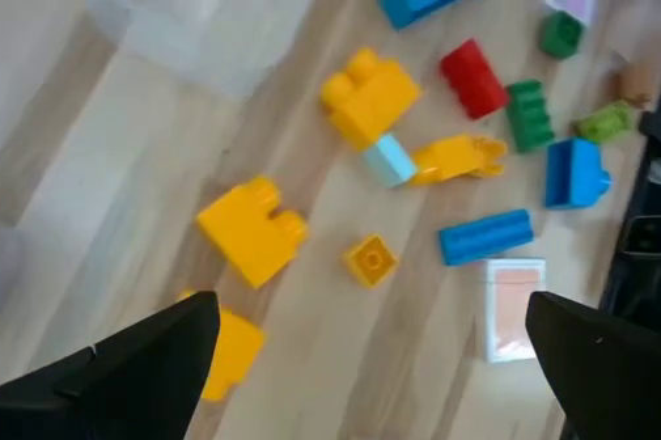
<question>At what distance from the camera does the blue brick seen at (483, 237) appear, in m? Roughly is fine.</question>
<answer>0.38 m</answer>
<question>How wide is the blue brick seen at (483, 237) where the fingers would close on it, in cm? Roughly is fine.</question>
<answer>3 cm</answer>
